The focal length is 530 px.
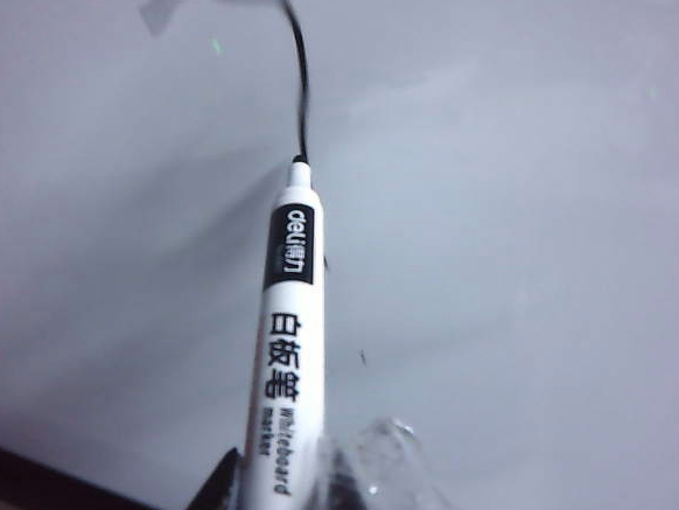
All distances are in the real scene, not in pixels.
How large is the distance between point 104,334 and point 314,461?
0.975 ft

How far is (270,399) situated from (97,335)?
292 mm

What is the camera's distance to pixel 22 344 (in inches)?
14.22

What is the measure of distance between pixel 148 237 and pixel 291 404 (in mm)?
281

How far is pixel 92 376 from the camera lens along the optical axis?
1.175 ft

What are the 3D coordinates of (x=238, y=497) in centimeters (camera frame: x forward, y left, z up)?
(8.4, 1.6, -3.8)

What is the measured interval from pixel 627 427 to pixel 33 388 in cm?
39.2

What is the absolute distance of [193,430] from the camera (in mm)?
352

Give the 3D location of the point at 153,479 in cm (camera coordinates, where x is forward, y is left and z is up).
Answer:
(39.5, 13.8, -16.6)

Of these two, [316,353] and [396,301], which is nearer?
[316,353]

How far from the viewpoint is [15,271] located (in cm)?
35.1

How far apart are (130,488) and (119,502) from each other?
0.097 feet

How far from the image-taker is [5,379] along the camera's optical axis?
0.381 m

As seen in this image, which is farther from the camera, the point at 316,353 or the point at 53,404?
the point at 53,404

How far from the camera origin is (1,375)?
379 millimetres

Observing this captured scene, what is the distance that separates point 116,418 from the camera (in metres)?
0.368

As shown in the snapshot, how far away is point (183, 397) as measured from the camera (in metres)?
0.347

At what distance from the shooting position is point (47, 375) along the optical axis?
14.49 inches

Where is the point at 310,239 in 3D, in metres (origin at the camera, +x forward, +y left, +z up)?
(0.130, 0.007, 0.004)

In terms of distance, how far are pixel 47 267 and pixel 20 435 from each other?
170 millimetres
